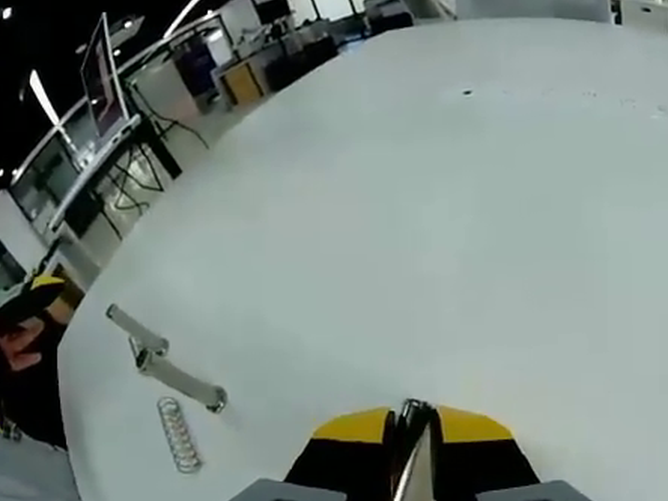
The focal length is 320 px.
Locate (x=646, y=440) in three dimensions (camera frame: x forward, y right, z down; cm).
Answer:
(5.8, 11.1, 7.0)

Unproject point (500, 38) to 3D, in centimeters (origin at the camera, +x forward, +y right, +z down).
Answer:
(45.7, 29.1, -42.5)

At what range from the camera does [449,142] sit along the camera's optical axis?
24.2cm

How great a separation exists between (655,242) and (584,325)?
7.2 centimetres

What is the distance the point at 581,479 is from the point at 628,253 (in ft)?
0.374

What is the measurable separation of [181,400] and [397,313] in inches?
6.16

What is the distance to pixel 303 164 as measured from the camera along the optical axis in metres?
0.325

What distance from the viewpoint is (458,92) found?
31.2cm

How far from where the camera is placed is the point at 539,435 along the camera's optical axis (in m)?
0.085

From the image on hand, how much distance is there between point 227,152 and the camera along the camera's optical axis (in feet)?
1.658

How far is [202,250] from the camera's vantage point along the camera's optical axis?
300 millimetres

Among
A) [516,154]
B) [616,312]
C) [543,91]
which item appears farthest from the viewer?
[543,91]

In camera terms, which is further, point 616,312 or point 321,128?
point 321,128

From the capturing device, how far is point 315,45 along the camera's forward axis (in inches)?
165.83

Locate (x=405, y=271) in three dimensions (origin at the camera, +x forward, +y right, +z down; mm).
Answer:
(170, 39, 11)

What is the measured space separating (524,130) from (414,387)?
0.720 ft

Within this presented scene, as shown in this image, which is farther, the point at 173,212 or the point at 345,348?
the point at 173,212

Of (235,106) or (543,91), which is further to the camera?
(235,106)

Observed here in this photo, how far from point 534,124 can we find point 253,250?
25.7 centimetres

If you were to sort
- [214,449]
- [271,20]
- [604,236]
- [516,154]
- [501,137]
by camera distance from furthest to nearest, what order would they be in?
1. [271,20]
2. [501,137]
3. [516,154]
4. [214,449]
5. [604,236]

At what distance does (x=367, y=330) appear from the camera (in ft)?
0.508

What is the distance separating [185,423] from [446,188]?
23.1cm

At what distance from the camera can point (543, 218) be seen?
5.89 inches
